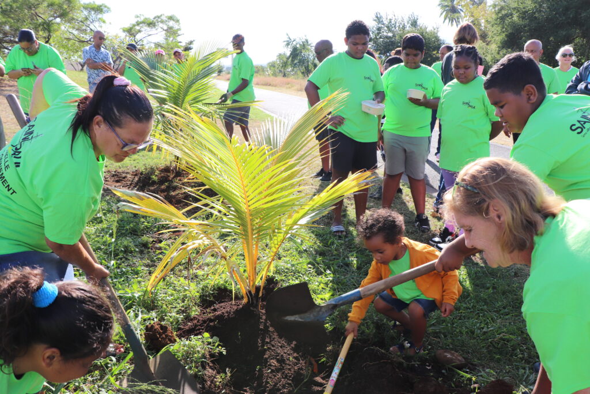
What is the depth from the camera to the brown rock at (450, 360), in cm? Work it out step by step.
Edge pixels: (434, 354), (466, 362)
True size across the line of sight ≈ 20.9 cm
Size in pixels = √((466 − 434)² + (362 − 354)²) = 33 px
Focal length ≈ 410 px
Distance = focal length × true size / size in pixels = 410 × 20.9 / 33 = 259.7 cm
